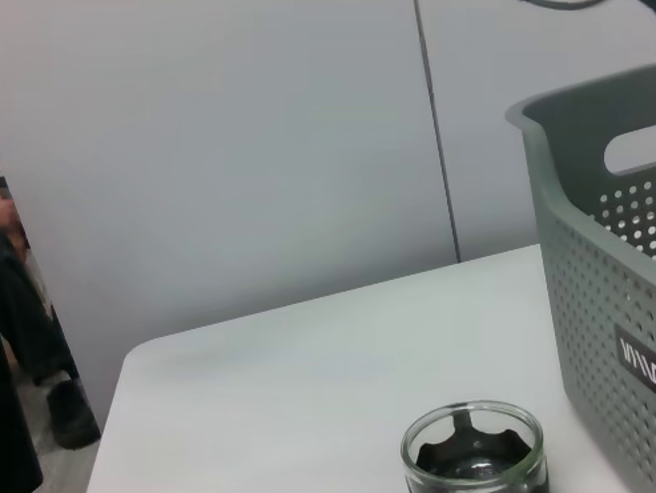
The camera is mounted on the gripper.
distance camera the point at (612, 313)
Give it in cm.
That's 38.1 cm.
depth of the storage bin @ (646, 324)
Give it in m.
0.347 m or so.
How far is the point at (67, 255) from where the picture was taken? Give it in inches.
Around 29.9 in.
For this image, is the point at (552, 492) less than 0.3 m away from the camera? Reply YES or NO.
NO
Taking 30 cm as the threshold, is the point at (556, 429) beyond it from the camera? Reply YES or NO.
YES
